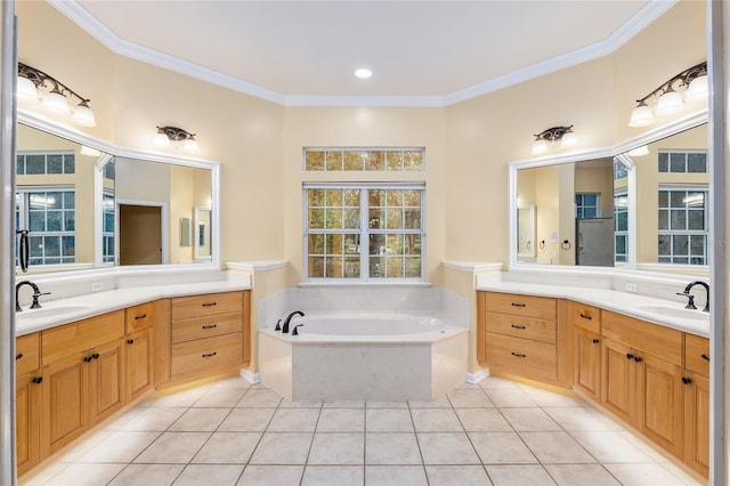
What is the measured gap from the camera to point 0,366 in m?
0.74

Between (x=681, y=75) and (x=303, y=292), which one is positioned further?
(x=303, y=292)

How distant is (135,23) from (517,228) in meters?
3.70

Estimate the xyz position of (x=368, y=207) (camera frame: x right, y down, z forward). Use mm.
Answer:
(45, -408, 4008)

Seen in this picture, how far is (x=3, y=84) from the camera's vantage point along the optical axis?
74 centimetres

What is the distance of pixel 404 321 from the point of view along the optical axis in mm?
3594

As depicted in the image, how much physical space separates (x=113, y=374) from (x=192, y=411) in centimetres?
64

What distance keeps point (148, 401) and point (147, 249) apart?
1.27 m

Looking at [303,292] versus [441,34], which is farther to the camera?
[303,292]

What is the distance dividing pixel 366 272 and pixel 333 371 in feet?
4.52

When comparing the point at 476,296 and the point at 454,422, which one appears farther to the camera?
the point at 476,296

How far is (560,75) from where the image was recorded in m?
3.20

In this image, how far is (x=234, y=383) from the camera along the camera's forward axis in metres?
3.17

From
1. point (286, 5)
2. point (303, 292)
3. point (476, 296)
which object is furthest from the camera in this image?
point (303, 292)

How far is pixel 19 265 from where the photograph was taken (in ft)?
7.14

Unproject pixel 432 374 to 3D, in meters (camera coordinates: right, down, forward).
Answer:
(0.55, 1.06, 2.85)

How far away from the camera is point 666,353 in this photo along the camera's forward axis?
191 cm

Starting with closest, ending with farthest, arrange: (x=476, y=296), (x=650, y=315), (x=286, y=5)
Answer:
(x=650, y=315) → (x=286, y=5) → (x=476, y=296)

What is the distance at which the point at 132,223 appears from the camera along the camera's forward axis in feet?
10.0

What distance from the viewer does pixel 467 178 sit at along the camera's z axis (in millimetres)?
3762

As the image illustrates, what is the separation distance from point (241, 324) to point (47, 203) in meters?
1.65

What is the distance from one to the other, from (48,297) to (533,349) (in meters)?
3.66

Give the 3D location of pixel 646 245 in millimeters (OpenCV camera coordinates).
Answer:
(2108, 21, 2646)
